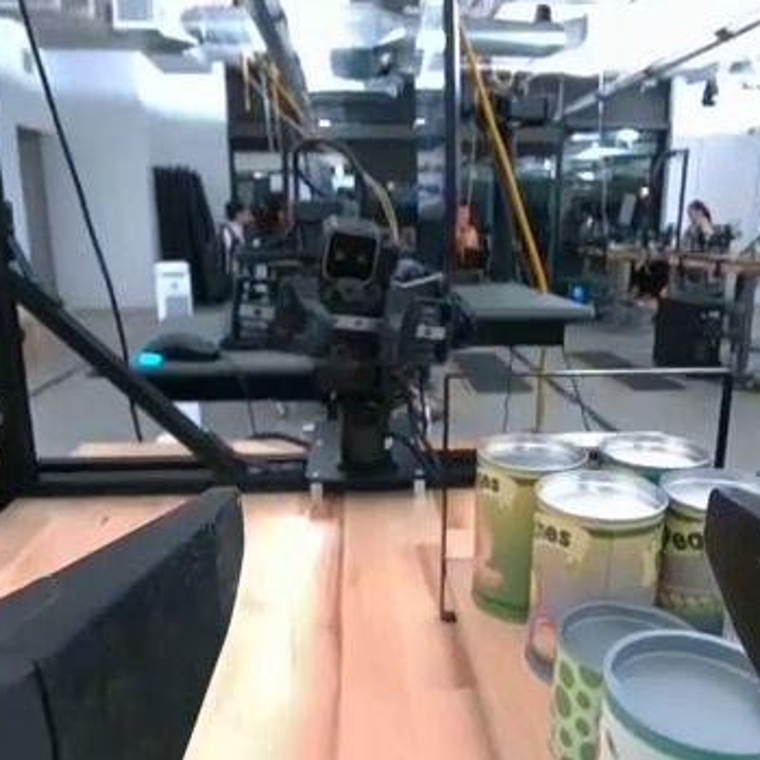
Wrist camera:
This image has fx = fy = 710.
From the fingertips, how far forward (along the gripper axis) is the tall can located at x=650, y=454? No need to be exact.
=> Around 294mm
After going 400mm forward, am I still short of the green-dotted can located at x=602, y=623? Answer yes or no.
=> No
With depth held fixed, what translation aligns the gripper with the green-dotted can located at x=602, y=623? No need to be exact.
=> Right: 73mm and down: 158mm
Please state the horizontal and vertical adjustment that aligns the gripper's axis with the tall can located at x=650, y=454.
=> Right: 130mm and down: 131mm
